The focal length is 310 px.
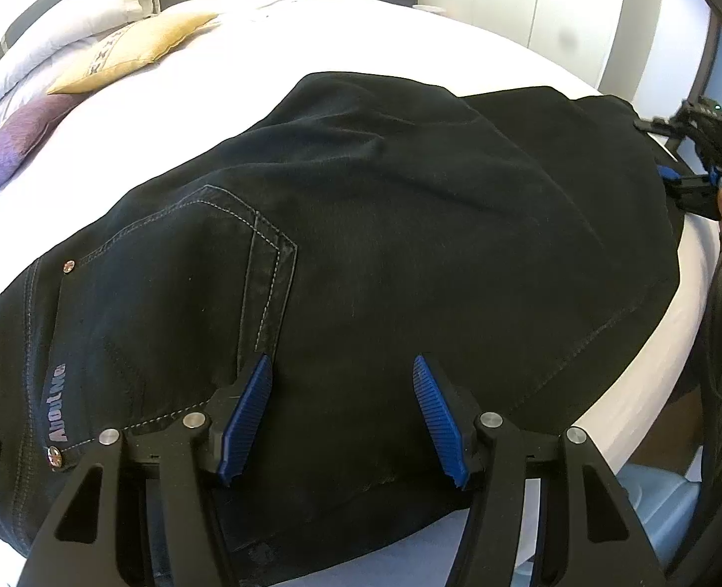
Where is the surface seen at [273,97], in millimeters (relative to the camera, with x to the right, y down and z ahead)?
(-106, -244, 316)

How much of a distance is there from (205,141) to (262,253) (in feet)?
0.731

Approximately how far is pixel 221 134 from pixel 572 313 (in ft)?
1.161

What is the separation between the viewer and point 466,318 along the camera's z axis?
14.2 centimetres

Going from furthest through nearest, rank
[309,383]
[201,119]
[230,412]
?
1. [201,119]
2. [309,383]
3. [230,412]

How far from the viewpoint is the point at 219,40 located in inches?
20.99

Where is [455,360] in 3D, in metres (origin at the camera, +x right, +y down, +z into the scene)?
(0.043, 0.030, 0.133)

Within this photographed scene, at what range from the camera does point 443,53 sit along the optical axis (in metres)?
0.422

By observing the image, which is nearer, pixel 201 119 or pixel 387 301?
pixel 387 301

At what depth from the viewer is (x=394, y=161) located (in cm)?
18.2

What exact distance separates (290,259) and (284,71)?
1.275 ft

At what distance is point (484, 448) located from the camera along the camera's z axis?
0.071 m

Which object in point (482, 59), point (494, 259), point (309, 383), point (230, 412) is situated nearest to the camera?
point (230, 412)

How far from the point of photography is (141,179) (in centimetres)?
24.9

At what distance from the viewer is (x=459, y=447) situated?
0.238 ft

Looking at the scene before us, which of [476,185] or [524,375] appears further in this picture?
[476,185]

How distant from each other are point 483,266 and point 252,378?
12.3 cm

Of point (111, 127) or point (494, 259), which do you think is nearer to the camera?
point (494, 259)

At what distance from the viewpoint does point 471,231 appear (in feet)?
0.538

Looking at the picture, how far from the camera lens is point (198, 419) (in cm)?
7.4

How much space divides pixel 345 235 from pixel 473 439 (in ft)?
0.383

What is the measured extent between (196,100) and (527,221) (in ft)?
1.458

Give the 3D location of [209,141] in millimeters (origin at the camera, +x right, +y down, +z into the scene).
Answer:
(-162, -164, 274)
